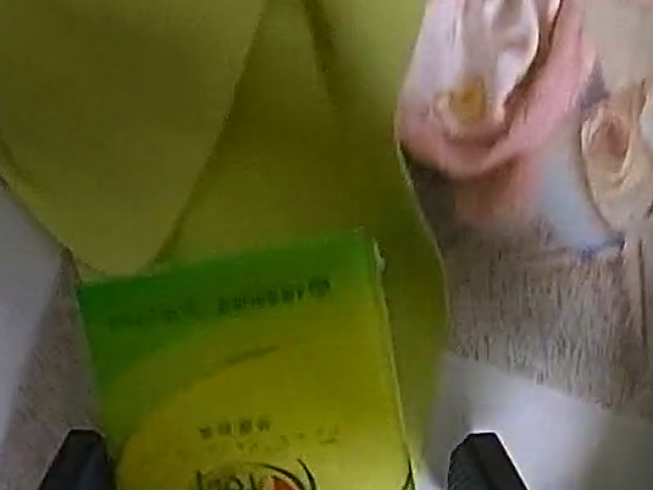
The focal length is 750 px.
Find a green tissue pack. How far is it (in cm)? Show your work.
Position in the image: (250, 411)
Endpoints: (116, 476), (403, 427)
Apparent span = √((403 - 116)² + (476 - 427)²) = 291 px
True span ≈ 4.3 cm
Distance from the camera = focal length · true span / apparent span = 750 · 4.3 / 291 = 11.1 cm
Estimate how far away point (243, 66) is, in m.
0.12
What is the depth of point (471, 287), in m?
0.13
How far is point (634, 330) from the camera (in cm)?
12.5
